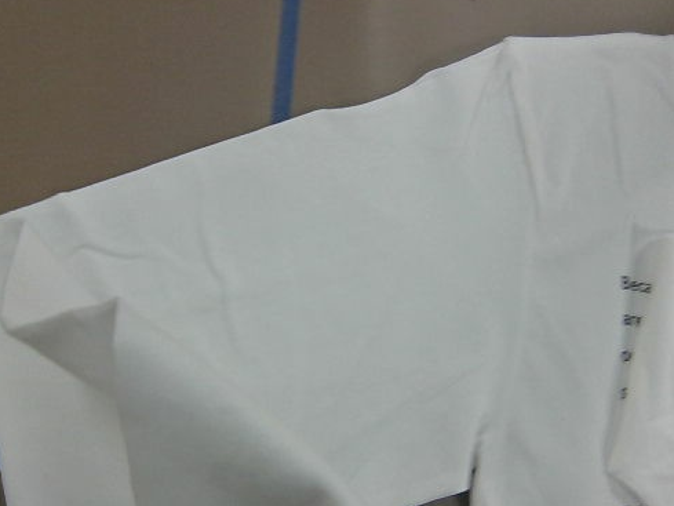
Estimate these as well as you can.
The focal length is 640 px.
From the lens, the surface at [208, 99] is about 33.0 centimeters away.
Along the camera's viewing axis, the surface at [177, 207] is 30.8 centimeters out.
Measured from the camera, the surface at [350, 2] is 37.9 centimeters away.
The distance from the camera to the surface at [252, 441] is 16.9 centimeters.
Along the camera's viewing axis, the surface at [308, 106] is 35.1 centimeters out.
Looking through the camera, the surface at [433, 370] is about 34.2 centimeters away.
The estimated distance from the surface at [252, 441] to the surface at [433, 370] is 18.9 centimeters.
